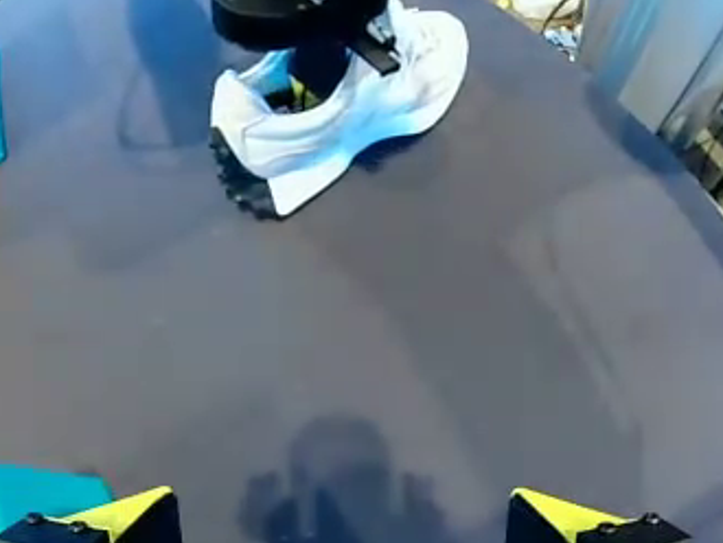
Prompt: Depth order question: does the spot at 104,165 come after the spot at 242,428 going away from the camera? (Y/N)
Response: Y

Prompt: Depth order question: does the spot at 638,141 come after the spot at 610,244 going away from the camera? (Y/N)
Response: Y

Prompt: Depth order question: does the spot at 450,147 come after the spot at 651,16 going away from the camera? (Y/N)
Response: N

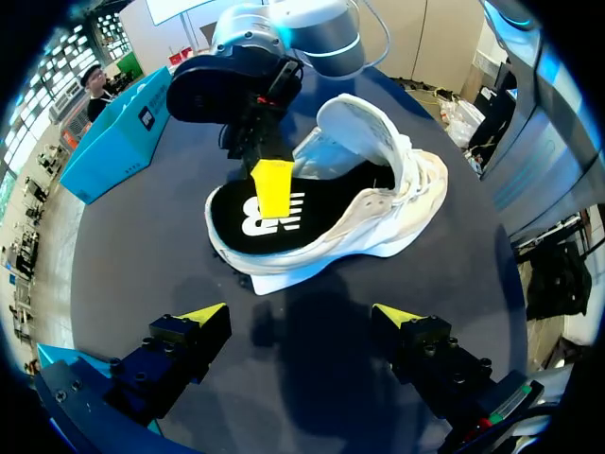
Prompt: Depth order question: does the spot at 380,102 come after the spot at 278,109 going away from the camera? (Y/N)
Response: Y

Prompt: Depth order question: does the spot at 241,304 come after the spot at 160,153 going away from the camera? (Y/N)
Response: N

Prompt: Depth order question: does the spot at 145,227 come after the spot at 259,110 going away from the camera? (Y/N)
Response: Y

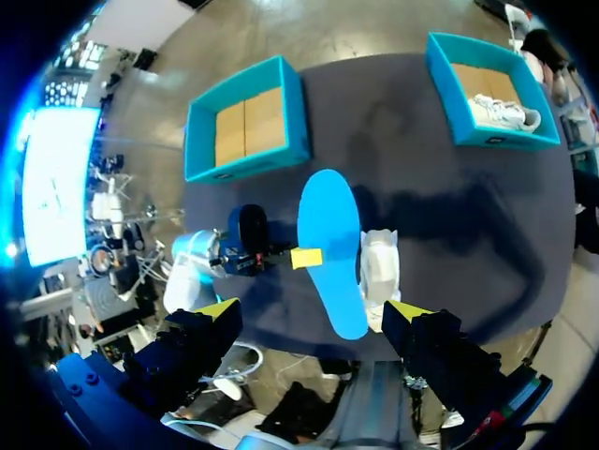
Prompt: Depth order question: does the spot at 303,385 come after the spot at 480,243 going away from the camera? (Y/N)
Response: Y

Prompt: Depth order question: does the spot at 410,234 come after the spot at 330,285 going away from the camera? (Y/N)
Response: Y

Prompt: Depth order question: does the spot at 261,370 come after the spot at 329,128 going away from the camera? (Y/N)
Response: Y

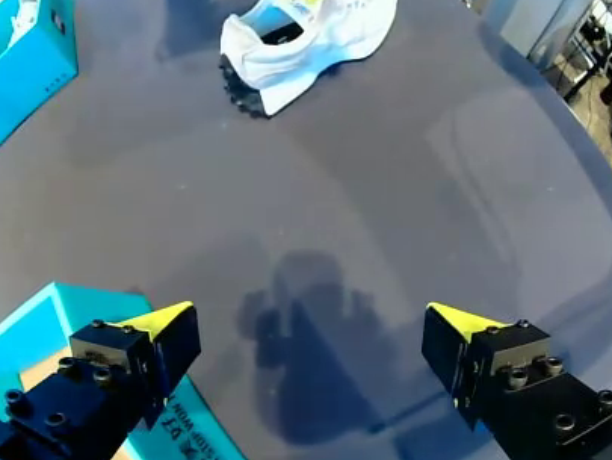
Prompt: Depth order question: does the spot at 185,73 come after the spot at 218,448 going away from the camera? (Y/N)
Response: Y

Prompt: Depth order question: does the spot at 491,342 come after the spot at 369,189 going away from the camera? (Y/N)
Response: N

